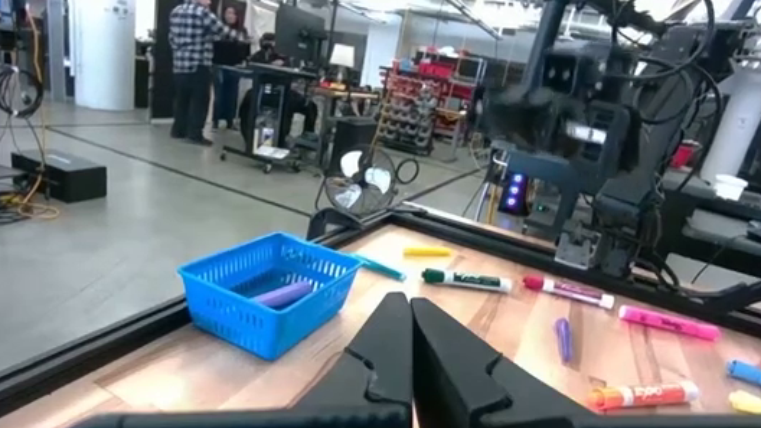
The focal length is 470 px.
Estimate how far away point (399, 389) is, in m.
0.064
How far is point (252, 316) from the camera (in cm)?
32.2
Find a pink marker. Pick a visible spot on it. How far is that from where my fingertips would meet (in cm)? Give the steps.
Where the fingertips would meet: at (415, 316), depth ≈ 11.0 cm
Pink marker: at (634, 314), depth ≈ 45.8 cm
Ahead = object depth − fingertip depth = 45.8 − 11.0 = 34.8 cm
Right of the fingertips ≈ 25.0 cm
Down from the fingertips ≈ 6.0 cm
Distance = √(ahead² + right² + down²) = √(34.8² + 25.0² + 6.0²) = 43.3 cm
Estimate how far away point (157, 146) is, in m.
3.142
